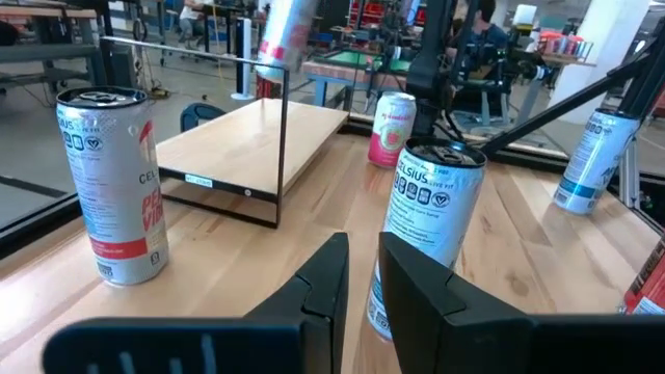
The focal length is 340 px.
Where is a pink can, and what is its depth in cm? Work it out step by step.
Pixel: (396, 107)
Opposite edges: (383, 167), (400, 93)
Span in the image = √((400 − 383)² + (167 − 93)²) = 76 px
Physical span ≈ 12.7 cm
Depth = focal length × physical span / span in the image = 340 × 12.7 / 76 = 56.8 cm
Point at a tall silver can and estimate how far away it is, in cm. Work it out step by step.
Pixel: (610, 129)
Opposite edges: (568, 210), (619, 112)
Span in the image = √((619 − 568)² + (210 − 112)²) = 110 px
Physical span ≈ 15.6 cm
Depth = focal length × physical span / span in the image = 340 × 15.6 / 110 = 48.2 cm
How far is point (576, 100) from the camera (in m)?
0.631
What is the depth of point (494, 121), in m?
2.467
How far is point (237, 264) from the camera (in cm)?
33.4
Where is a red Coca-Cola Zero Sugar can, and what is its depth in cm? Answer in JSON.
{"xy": [645, 295], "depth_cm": 28.9}
